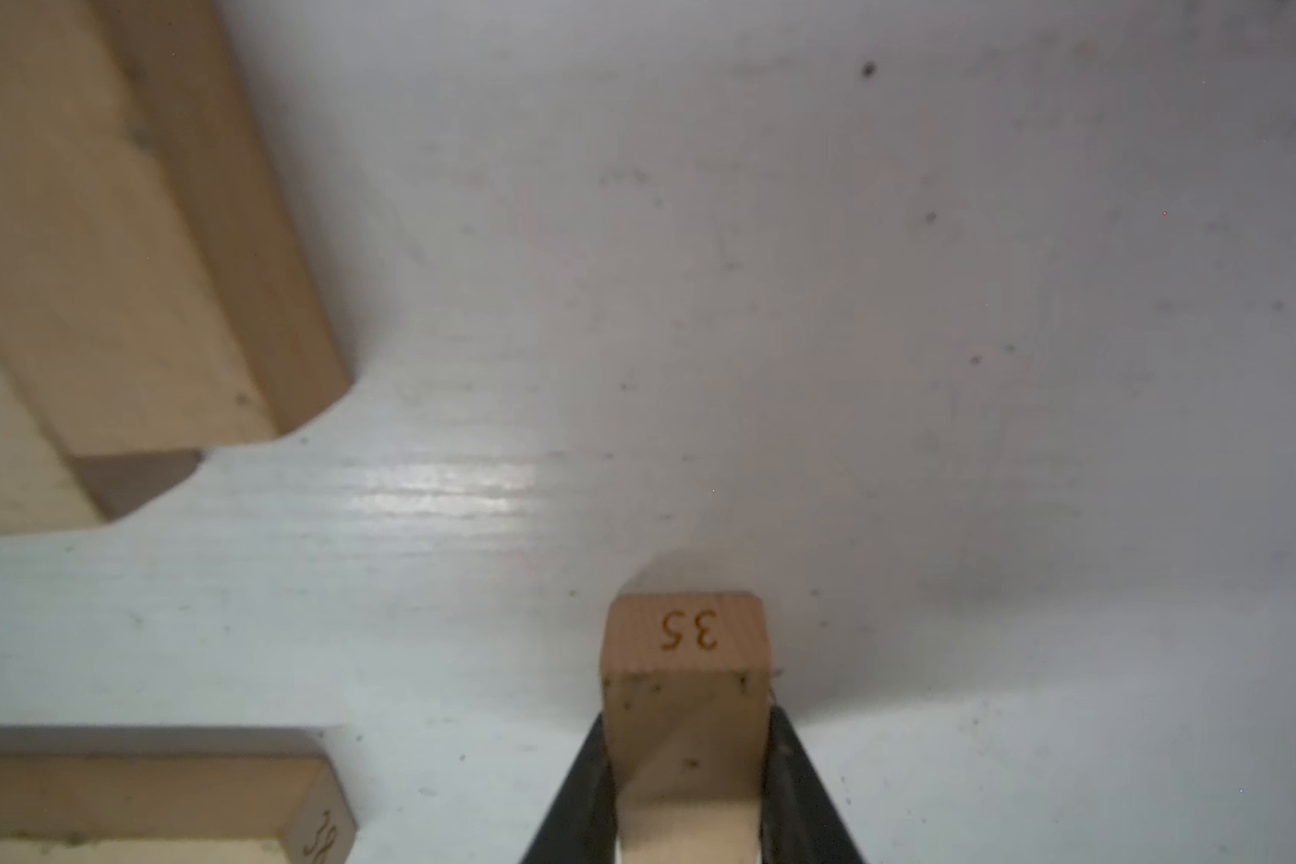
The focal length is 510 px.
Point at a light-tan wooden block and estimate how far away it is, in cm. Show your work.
Location: (686, 645)
Opposite edges: (608, 748), (765, 748)
Apparent size = 765 − 608 = 157 px
Physical size ≈ 2.4 cm
Distance from the camera = focal length × physical size / apparent size = 510 × 2.4 / 157 = 7.8 cm
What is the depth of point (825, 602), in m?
0.087
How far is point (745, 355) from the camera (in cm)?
6.7
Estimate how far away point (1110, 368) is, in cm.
6.9
